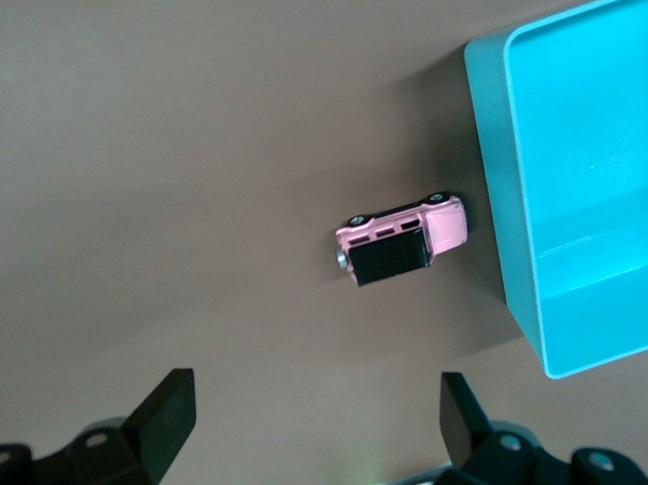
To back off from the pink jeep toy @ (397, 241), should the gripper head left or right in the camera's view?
left
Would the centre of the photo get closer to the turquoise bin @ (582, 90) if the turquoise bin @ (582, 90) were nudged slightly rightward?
no
